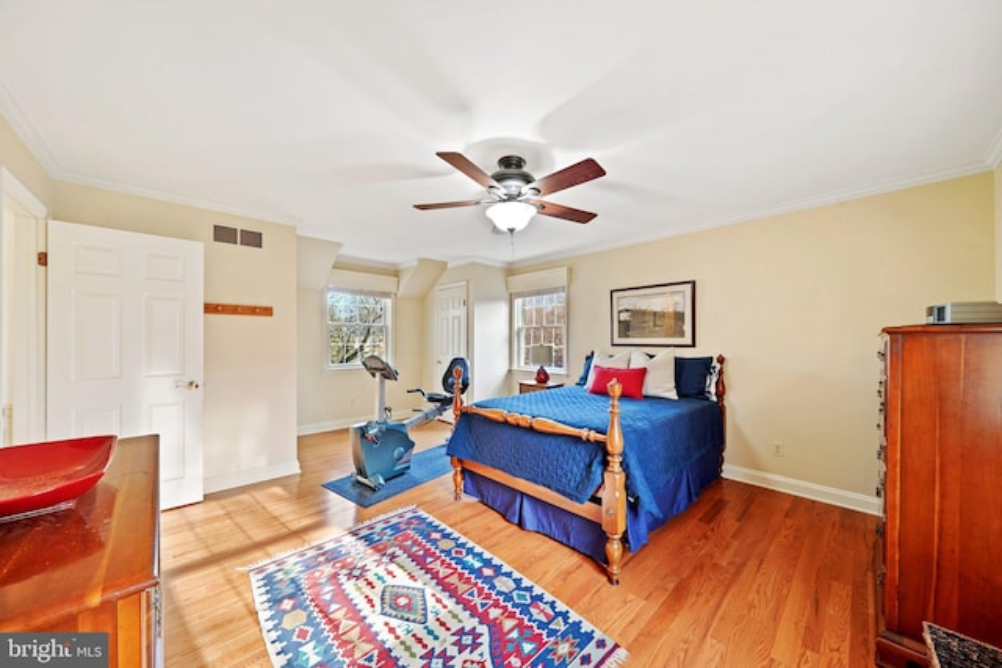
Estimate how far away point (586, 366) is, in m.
4.25
